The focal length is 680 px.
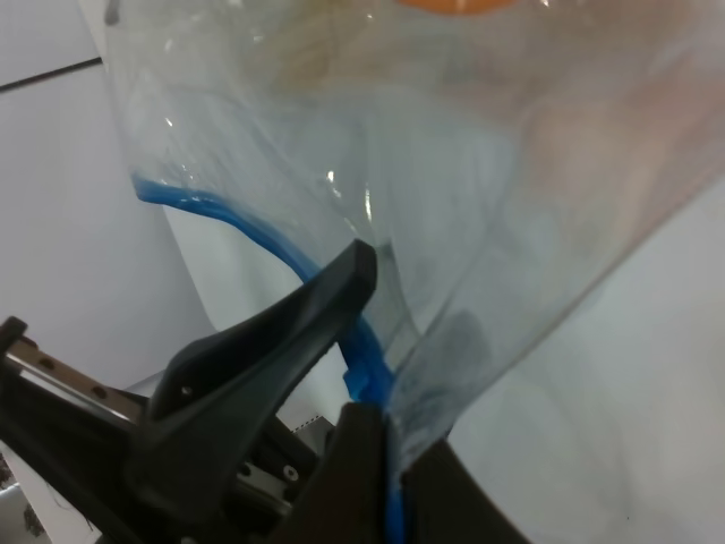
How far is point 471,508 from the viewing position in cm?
8.4

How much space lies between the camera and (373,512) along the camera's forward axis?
0.275ft

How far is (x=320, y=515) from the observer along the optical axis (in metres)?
0.08

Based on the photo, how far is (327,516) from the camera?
3.24 inches

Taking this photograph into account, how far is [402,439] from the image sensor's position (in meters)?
0.10

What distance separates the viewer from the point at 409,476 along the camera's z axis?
0.300 feet

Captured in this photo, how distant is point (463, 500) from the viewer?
0.09 metres

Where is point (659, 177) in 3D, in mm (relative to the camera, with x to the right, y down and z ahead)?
(69, -23, 158)

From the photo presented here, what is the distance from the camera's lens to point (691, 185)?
0.16m

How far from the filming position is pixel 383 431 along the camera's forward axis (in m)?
0.10
